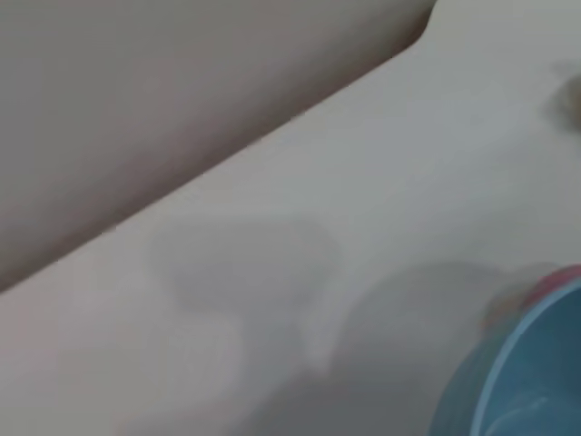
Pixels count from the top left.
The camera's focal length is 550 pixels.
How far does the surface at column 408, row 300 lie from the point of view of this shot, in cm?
30.6 cm
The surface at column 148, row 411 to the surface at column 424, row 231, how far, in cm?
18.1 cm
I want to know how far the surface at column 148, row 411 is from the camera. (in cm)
28.1 cm
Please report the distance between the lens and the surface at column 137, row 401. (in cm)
28.3 cm
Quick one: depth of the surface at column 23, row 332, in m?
0.300 m
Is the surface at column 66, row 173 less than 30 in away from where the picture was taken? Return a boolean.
True
